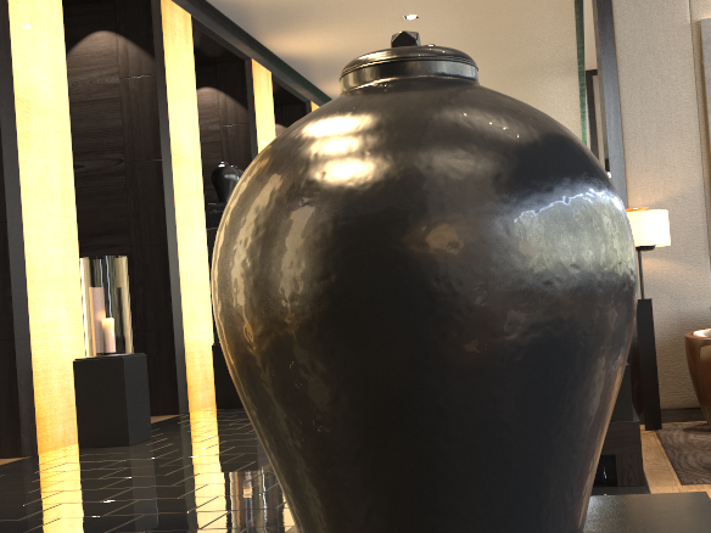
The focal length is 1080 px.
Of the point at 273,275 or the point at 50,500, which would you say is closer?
the point at 273,275

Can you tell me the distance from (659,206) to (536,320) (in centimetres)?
641

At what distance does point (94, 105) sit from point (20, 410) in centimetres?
410

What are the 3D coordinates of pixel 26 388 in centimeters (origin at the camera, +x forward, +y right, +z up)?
(776, -234, -87)

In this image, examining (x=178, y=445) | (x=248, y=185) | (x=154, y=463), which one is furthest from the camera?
(x=178, y=445)

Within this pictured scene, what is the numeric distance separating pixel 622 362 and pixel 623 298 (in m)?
0.05

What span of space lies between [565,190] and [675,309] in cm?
636

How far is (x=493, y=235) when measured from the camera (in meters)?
0.65

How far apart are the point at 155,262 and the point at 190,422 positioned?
6.35ft

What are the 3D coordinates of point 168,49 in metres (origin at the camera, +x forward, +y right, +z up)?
(10.95, -1.87, 2.18)

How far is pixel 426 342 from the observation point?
648 mm

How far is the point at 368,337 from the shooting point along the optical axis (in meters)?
0.65

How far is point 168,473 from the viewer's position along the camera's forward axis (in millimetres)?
6139

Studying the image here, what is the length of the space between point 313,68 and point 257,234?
15.0m

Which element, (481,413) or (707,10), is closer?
(481,413)

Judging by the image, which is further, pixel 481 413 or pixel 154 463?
pixel 154 463

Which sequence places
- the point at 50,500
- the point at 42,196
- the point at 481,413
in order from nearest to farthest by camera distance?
the point at 481,413 < the point at 50,500 < the point at 42,196

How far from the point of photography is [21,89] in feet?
26.3

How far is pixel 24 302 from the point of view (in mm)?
7820

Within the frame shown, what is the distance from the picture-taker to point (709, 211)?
672 cm

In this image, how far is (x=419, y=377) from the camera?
0.65m

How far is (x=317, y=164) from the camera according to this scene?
2.26 ft

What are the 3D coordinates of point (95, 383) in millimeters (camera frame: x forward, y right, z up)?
(7936, -1891, -858)
